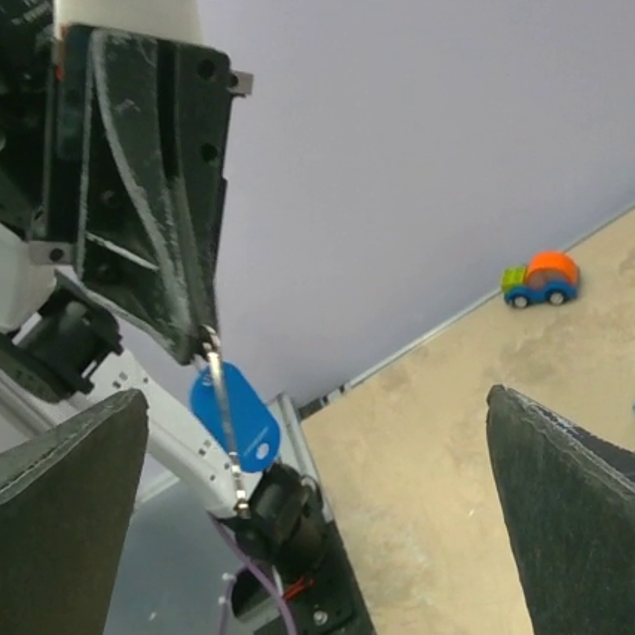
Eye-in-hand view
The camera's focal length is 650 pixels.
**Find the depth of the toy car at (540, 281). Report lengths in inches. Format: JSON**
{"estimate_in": 33.0}

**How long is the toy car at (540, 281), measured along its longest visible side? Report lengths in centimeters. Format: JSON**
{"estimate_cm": 9.7}

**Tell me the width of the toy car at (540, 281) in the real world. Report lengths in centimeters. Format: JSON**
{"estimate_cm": 6.5}

